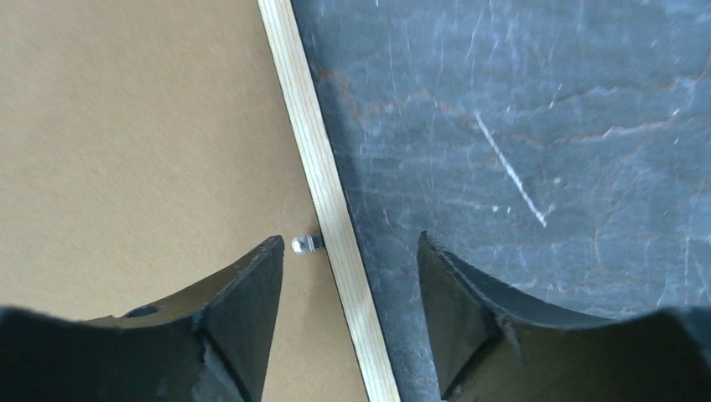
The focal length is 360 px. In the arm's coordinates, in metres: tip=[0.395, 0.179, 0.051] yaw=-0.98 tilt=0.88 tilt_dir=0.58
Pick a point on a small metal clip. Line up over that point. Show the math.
Small metal clip: pixel (307, 243)
Spot straight below the gripper: (350, 237)
Error right in the picture ≈ -0.022 m
Error up in the picture ≈ -0.004 m
Picture right, in the arm's axes = (cos(yaw), sin(yaw)) = (cos(-0.98), sin(-0.98)) = (0.557, -0.830)
Picture up, in the arm's axes = (-sin(yaw), cos(yaw)) = (0.830, 0.557)
Move = error right × picture right + error up × picture up = -0.022 × (0.557, -0.830) + (-0.004) × (0.830, 0.557) = (-0.016, 0.016) m
Goal = tip + move = (0.395, 0.179) + (-0.016, 0.016) = (0.379, 0.195) m
Length of the move = √((-0.016)² + 0.016²) = 0.023 m
Lined up before moving (within 0.02 m)? 0.023 ≥ 0.02, so no
